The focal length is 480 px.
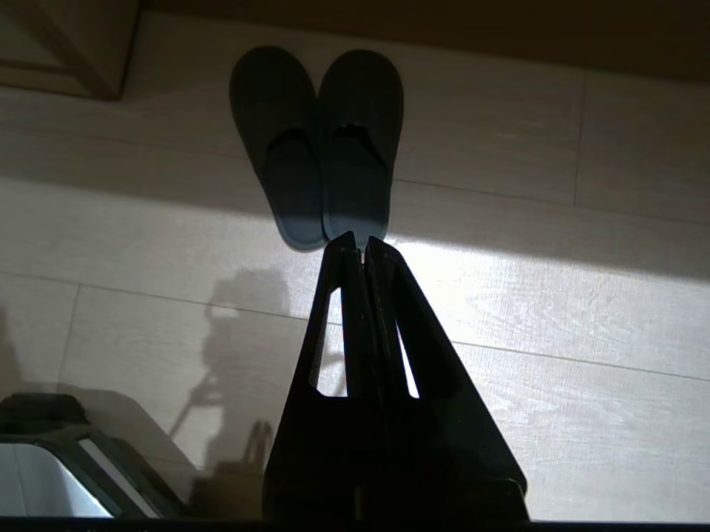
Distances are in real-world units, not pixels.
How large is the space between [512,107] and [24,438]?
0.65 meters

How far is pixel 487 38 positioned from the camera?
2.165 ft

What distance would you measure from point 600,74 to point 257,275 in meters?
0.53

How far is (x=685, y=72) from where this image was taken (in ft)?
2.19

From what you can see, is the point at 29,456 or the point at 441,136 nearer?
the point at 29,456

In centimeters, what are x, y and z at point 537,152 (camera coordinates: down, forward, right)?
(-14.9, 64.1, 23.7)

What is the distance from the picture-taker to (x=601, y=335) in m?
0.61

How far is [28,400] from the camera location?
47.9 cm

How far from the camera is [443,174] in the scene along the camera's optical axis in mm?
631

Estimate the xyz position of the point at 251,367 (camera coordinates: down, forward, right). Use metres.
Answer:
(0.126, 0.586, -0.129)

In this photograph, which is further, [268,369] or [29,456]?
[268,369]

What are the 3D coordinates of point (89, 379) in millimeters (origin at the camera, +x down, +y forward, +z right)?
(142, 574, -333)

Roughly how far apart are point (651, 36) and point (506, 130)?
243 millimetres

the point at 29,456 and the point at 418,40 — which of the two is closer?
the point at 29,456

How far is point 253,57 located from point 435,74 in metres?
0.24

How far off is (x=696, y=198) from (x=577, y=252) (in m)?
0.17

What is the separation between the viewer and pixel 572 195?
636 mm

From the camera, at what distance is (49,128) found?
61.3cm

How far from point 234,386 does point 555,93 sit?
56.8cm

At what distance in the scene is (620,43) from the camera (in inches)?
26.29

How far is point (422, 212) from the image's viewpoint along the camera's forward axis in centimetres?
62.4
